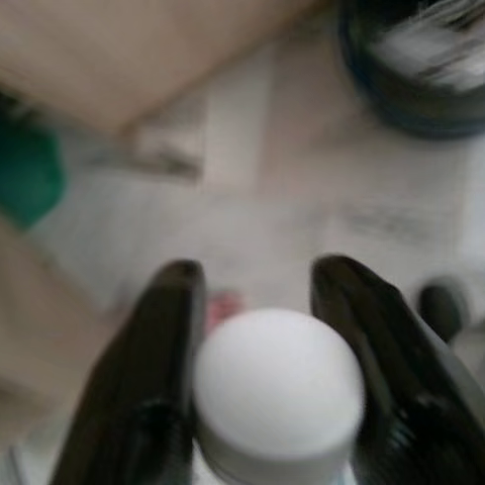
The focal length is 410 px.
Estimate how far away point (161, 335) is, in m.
0.066
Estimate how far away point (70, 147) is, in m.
0.876
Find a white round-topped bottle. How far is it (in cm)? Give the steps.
Location: (277, 389)
Edges: (194, 396), (364, 396)
Apparent span = 364 - 194 = 170 px
Physical span ~ 2.6 cm
Depth = focal length * physical span / apparent span = 410 * 2.6 / 170 = 6.3 cm
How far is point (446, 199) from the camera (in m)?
0.612
